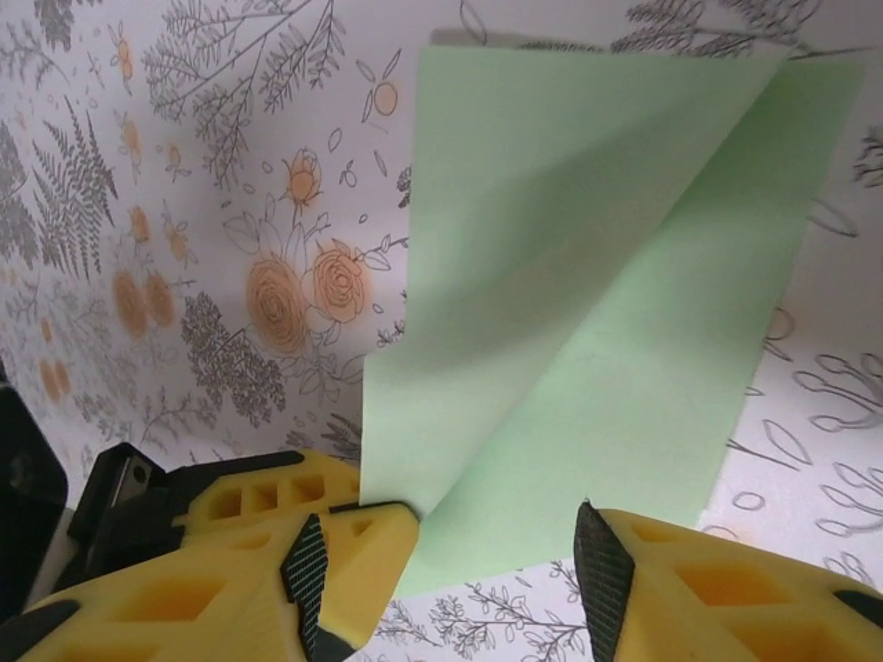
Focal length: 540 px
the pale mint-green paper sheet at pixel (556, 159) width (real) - 0.097 m
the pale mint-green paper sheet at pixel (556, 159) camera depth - 0.130 m
